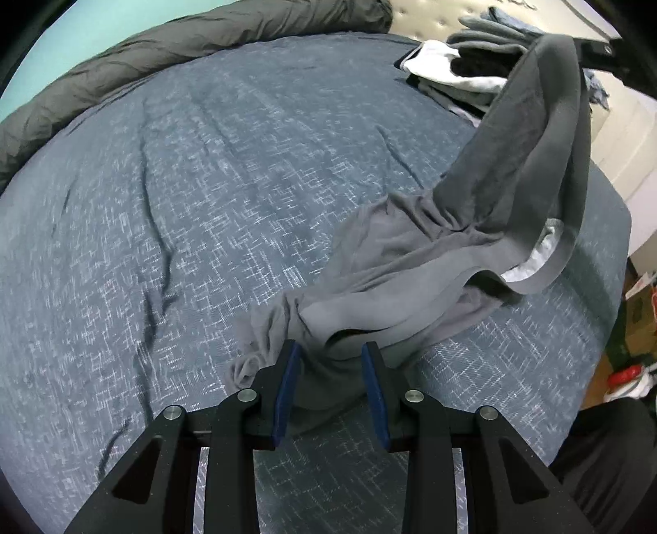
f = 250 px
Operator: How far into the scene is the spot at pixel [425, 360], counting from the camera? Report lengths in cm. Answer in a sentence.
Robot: In this image, the depth of the spot at pixel [425, 360] is roughly 16.3 centimeters.
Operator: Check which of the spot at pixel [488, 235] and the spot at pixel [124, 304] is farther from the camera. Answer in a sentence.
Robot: Ranking the spot at pixel [488, 235] and the spot at pixel [124, 304] by depth, the farther comes out as the spot at pixel [488, 235].
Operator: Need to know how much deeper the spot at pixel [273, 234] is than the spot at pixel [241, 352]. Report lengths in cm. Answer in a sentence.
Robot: Depth-wise, the spot at pixel [273, 234] exceeds the spot at pixel [241, 352] by 4.9 centimeters.
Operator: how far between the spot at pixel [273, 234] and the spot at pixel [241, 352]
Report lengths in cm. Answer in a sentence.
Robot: The direct distance between the spot at pixel [273, 234] and the spot at pixel [241, 352] works out to 10.2 centimeters.
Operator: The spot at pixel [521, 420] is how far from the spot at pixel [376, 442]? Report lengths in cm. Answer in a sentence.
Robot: The 3D distance between the spot at pixel [376, 442] and the spot at pixel [521, 420] comes to 13.0 centimeters.
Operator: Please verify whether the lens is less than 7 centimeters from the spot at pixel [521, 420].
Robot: No
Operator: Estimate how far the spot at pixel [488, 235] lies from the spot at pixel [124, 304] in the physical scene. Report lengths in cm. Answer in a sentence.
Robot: The distance separating the spot at pixel [124, 304] and the spot at pixel [488, 235] is roughly 33.1 centimeters.
